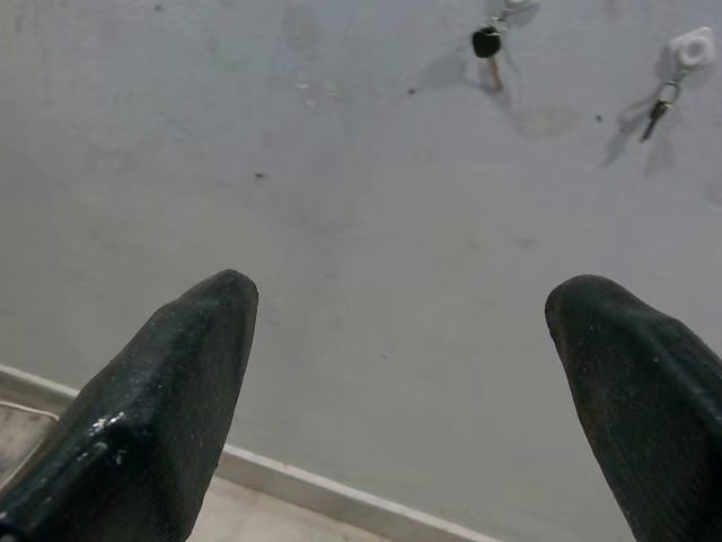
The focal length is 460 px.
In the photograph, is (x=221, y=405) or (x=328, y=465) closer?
(x=221, y=405)

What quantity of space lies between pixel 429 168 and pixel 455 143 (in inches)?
1.95

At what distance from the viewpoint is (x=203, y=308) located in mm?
76

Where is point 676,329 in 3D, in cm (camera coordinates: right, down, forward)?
(5.1, 1.0, 7.2)

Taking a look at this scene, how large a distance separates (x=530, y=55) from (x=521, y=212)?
208 millimetres

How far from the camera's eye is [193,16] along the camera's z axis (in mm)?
630

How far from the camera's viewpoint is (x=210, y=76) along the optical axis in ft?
2.152

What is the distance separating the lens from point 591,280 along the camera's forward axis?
0.312 feet

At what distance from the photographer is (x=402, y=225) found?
690 mm

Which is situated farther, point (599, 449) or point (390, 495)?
point (390, 495)

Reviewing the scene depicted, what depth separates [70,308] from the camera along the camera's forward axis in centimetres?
86.7

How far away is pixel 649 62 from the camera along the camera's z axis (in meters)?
0.558

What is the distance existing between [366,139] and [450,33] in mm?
175

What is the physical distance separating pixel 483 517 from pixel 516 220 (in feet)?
1.960

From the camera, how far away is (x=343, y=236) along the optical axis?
0.712 meters

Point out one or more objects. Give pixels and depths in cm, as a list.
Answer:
- white hook (688, 51): 54.0 cm
- black-headed key (489, 49): 57.2 cm
- small dark key (657, 112): 57.4 cm

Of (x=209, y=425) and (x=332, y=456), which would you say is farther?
(x=332, y=456)

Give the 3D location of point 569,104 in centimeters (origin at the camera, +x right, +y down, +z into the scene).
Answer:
(27.4, -21.3, 58.9)
